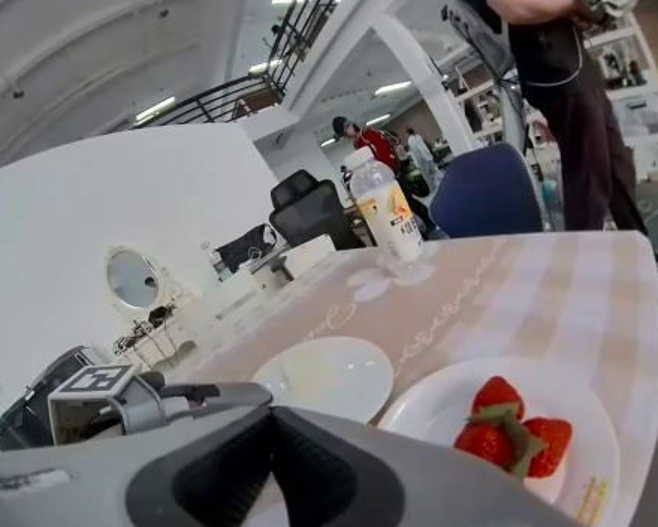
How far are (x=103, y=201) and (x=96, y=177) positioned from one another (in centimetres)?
26.3

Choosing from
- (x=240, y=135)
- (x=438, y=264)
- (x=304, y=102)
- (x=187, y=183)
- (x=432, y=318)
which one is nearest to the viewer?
(x=432, y=318)

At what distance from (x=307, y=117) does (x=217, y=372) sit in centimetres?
474.8

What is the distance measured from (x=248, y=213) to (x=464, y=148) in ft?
7.646

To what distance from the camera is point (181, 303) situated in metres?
1.636

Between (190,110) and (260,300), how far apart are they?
13.362ft

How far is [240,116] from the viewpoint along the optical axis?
12.016 feet

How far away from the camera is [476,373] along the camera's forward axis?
5.91 inches

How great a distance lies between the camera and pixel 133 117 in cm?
389.4

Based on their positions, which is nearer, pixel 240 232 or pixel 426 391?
pixel 426 391

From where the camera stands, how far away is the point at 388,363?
0.684 feet

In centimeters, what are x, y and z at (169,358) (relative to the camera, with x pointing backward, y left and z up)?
(-133.3, 118.3, -71.2)

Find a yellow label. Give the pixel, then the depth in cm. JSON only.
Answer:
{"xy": [386, 220], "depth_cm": 32.4}

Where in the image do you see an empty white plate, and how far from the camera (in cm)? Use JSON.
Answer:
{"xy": [323, 376], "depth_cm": 23.3}

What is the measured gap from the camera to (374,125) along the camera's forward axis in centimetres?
513.8

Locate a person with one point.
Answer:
(540, 44)

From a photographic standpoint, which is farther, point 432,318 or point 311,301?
point 311,301

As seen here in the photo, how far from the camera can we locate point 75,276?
1.190m

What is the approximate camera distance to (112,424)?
8.3 cm

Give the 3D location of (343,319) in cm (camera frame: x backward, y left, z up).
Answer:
(-33.5, -2.3, -8.3)
